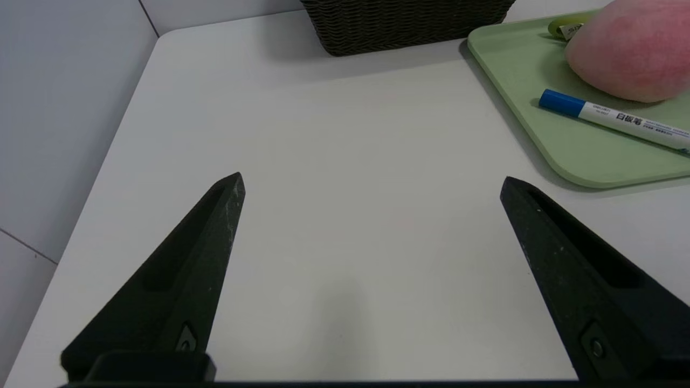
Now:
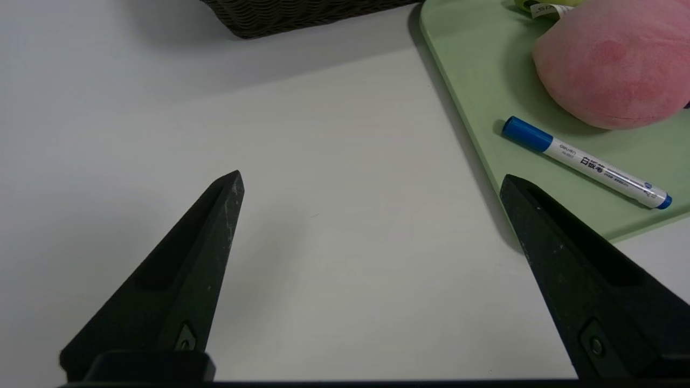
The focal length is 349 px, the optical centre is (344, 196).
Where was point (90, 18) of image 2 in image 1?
[241, 50]
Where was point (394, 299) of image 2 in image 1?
[434, 209]
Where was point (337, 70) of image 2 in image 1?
[401, 72]
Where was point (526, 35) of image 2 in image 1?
[560, 51]
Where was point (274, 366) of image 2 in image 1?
[320, 244]
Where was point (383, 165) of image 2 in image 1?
[431, 123]
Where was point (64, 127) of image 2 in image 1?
[209, 98]
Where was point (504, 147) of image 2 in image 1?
[541, 115]
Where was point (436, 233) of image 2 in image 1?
[476, 168]
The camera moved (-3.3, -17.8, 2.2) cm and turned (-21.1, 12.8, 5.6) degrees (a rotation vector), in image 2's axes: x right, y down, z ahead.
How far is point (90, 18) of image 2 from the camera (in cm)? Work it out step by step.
Same point in image 1: (241, 50)
Lens distortion: small
With the camera's turn undone = (241, 50) rotated by (21.1, -12.8, -5.6) degrees = (72, -152)
Shift in y = -152 - 18 = -170 px
Pixels from centre = -152 - 196 = -348 px
Depth = (focal length × move down - pixels from centre × move ahead) / shift = (349 × (-17.8) - (-348) × 2.2) / (-170) = (-6212.2 - (-765.6)) / (-170) = -5446.6 / (-170) = 32.0 cm
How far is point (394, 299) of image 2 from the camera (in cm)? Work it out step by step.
Same point in image 1: (434, 209)
Lens distortion: small
With the camera's turn undone = (434, 209) rotated by (21.1, -12.8, -5.6) degrees = (351, 72)
Shift in y = 72 - 299 = -227 px
Pixels from centre = 72 - 196 = -124 px
Depth = (focal length × move down - pixels from centre × move ahead) / shift = (349 × (-17.8) - (-124) × 2.2) / (-227) = (-6212.2 - (-272.8)) / (-227) = -5939.4 / (-227) = 26.2 cm
